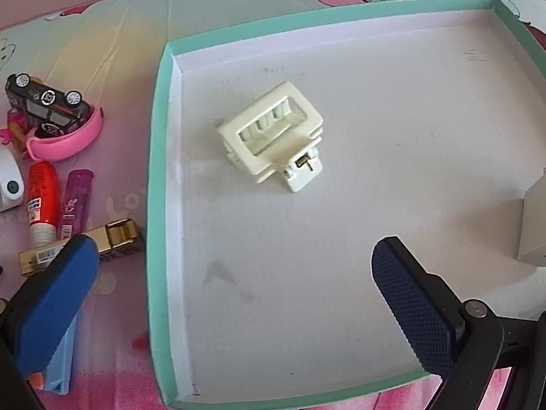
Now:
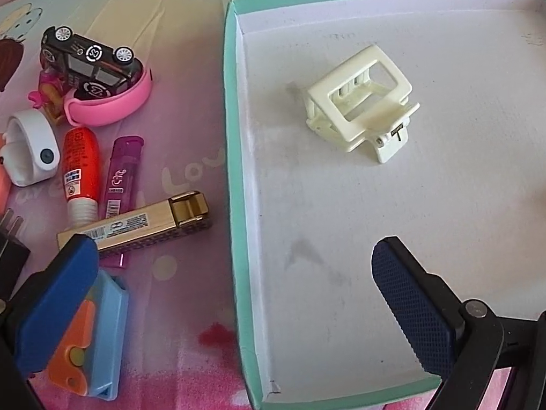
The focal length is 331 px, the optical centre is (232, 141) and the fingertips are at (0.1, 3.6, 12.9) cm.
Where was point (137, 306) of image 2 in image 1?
[84, 315]
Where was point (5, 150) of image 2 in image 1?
out of view
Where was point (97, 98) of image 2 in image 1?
[53, 136]
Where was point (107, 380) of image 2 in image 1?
[59, 377]
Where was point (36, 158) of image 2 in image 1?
[3, 189]
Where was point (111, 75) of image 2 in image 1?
[63, 117]
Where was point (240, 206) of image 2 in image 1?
[159, 232]
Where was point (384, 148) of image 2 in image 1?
[294, 178]
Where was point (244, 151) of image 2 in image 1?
[169, 184]
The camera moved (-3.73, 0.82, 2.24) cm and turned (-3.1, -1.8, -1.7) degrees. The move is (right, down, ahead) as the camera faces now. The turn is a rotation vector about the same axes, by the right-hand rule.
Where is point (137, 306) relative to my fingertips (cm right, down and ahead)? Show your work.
Match in image 1: (84, 315)
Lens distortion: too large to triangulate
Depth ≈ 15.1 cm
Right of the camera ≈ -4.9 cm
Down from the camera ≈ 8.5 cm
From the fingertips = (right, down, depth) − fingertips = (-4.9, 8.5, 15.1) − (0.1, 3.6, 12.9) = (-5.0, 4.9, 2.2) cm
Would the fingertips close on that exact spot? no
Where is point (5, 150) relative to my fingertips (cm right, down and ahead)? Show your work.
Match in image 1: out of view, so can't triangulate
Depth ≈ 19.5 cm
Right of the camera ≈ -16.2 cm
Down from the camera ≈ 0.7 cm
From the fingertips = (right, down, depth) − fingertips = (-16.2, 0.7, 19.5) − (0.1, 3.6, 12.9) = (-16.3, -2.9, 6.6) cm
Would the fingertips close on that exact spot? no
